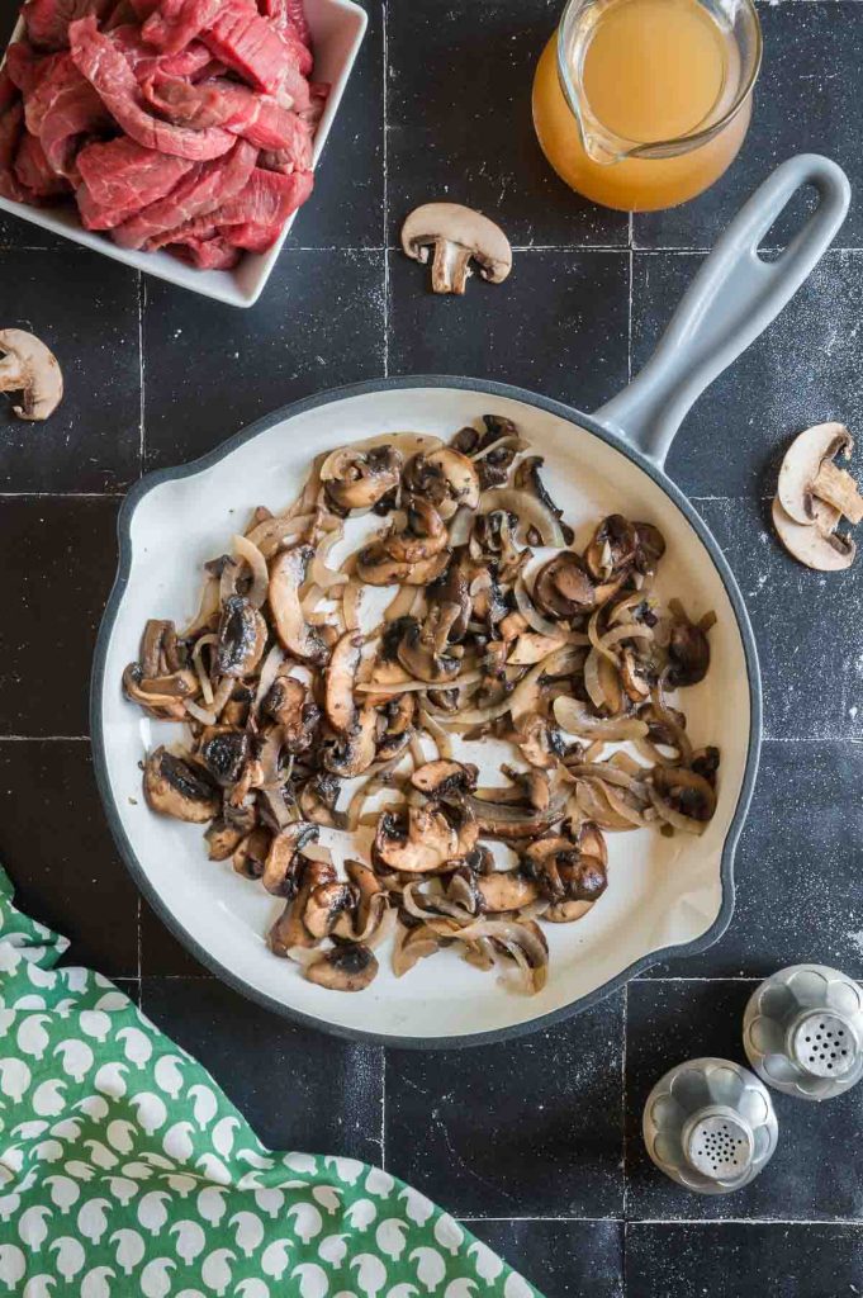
How far back from the lens is the cast iron skillet located at 584,486 (cm)? Roughly is fine. Use a full sentence.
Answer: Relative to the camera, the cast iron skillet located at 584,486 sits at a depth of 72 cm.
How far back from the lens is the mushroom cap located at 459,233 (cm)? Roughly is fine. Use a full sentence.
Answer: Relative to the camera, the mushroom cap located at 459,233 sits at a depth of 72 cm.
How far back from the lens is the metal pepper shaker located at 710,1126 (cm)? Roughly is fine. Use a full sentence.
Answer: Relative to the camera, the metal pepper shaker located at 710,1126 sits at a depth of 71 cm.
How far back from the lens is pixel 478,84 (cm)? Roughly is fine. Use a full sentence.
Answer: Relative to the camera, pixel 478,84 sits at a depth of 72 cm.
How far back from the lens is pixel 188,426 (cm)? Roughly is fine. Use a full sentence.
Answer: Relative to the camera, pixel 188,426 sits at a depth of 73 cm.
How far back from the lens is pixel 823,927 (cm)? Roughly is fine. Use a full sentence.
Answer: Relative to the camera, pixel 823,927 sits at a depth of 75 cm.
